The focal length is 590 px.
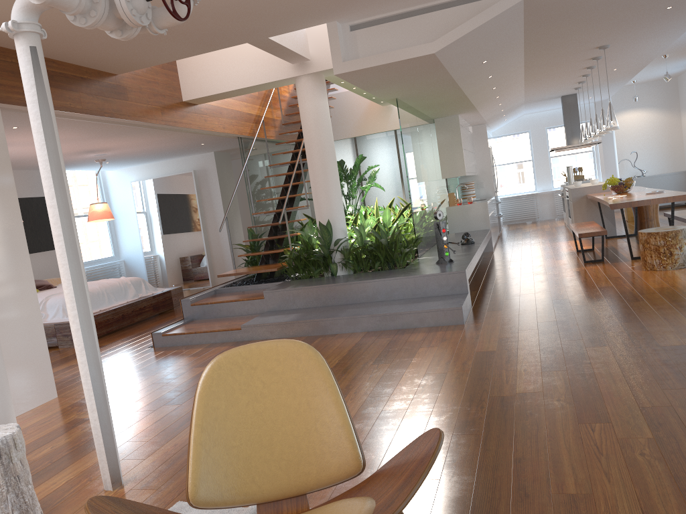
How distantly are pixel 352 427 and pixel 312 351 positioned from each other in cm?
30

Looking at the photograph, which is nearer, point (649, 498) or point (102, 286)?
point (649, 498)

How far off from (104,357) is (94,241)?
5.44 meters

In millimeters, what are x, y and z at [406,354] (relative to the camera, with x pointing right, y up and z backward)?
(470, -716, -4366)

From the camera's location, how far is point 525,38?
601 centimetres

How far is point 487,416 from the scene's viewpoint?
9.87 ft

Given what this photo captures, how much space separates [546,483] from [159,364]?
3782 millimetres

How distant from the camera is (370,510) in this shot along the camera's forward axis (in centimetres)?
153

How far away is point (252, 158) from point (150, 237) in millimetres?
3265

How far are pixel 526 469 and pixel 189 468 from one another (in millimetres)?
1367

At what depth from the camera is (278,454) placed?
6.31 ft

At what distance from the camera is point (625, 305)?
4.85 m

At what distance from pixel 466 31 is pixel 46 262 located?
7464mm

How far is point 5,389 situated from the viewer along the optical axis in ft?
9.67

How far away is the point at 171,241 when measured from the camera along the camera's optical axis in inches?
422

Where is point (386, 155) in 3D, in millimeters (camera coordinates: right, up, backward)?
(787, 1821, -10661)

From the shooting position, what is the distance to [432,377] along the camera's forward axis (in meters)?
3.74

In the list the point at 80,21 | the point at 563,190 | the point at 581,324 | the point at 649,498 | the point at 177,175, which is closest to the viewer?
the point at 649,498

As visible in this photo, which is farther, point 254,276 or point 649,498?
point 254,276

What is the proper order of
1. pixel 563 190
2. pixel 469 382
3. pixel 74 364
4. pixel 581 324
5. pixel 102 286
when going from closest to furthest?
pixel 469 382 → pixel 581 324 → pixel 74 364 → pixel 102 286 → pixel 563 190

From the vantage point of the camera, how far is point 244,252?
36.3 feet

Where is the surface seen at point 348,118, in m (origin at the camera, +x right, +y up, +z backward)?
(0.10, 2.49, -10.68)

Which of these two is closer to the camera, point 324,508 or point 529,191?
point 324,508
